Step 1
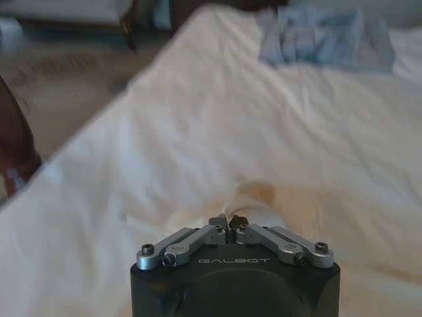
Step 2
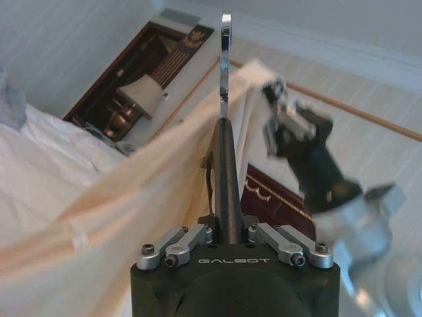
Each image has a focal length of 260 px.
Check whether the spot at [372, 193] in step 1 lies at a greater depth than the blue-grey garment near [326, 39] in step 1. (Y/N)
N
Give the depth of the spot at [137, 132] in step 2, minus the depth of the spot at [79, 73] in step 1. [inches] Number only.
20.4
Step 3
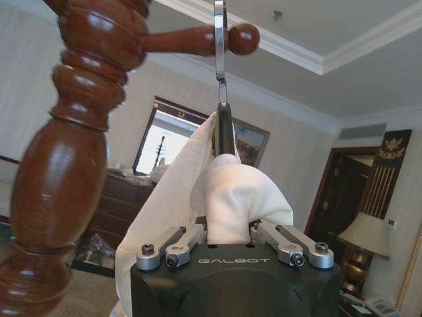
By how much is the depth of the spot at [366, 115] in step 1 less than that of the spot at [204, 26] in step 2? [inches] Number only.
97.2
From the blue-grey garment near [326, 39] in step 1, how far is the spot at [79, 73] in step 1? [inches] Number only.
84.6
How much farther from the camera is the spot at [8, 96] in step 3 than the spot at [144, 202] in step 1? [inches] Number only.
100.3
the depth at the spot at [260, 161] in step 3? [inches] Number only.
138.8
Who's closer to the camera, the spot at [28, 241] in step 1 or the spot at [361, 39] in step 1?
spot at [28, 241] in step 1
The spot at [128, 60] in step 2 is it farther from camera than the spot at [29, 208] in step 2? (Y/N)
Y
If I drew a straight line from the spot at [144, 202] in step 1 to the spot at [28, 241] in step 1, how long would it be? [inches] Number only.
5.5
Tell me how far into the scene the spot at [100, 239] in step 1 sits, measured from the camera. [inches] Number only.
12.2
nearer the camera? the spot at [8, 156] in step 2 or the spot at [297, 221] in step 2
spot at [8, 156] in step 2
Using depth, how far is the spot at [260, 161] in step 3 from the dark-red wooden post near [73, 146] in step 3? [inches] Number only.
132.4
